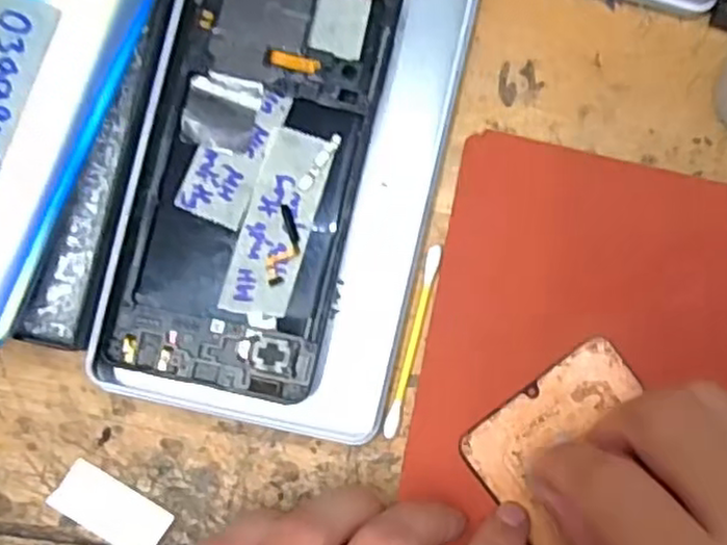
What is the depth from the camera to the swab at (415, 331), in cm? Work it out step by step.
Opposite edges: (436, 245), (387, 439)
True size parallel to the image plane ≈ 7.3 cm
Size in the image = √((436 − 387)² + (439 − 245)²) = 200 px
Focal length ≈ 730 px
Distance = focal length × true size ÷ size in the image = 730 × 7.3 ÷ 200 = 26.6 cm
